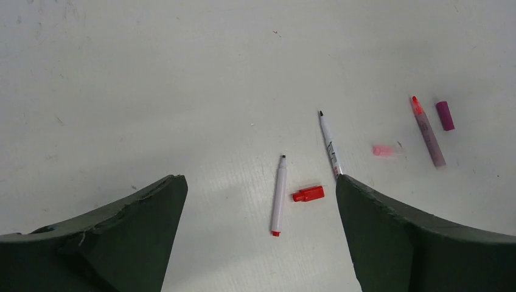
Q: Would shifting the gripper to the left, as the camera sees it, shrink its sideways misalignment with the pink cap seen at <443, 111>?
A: no
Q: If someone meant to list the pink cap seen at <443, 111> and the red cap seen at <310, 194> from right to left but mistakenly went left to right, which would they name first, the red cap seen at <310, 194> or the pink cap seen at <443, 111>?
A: the red cap
